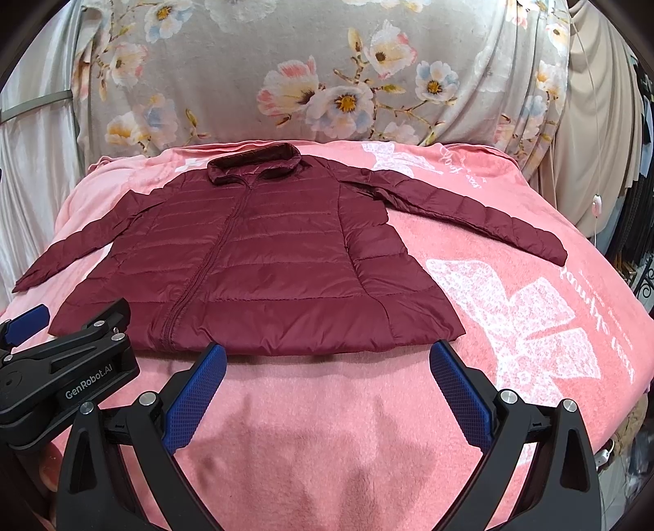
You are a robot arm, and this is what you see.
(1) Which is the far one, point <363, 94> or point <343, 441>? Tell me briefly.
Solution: Point <363, 94> is farther.
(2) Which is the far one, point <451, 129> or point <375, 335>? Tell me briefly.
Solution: Point <451, 129> is farther.
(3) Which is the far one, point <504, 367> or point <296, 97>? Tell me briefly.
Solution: Point <296, 97> is farther.
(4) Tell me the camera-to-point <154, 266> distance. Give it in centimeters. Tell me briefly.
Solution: Estimated at 28.5 centimetres.
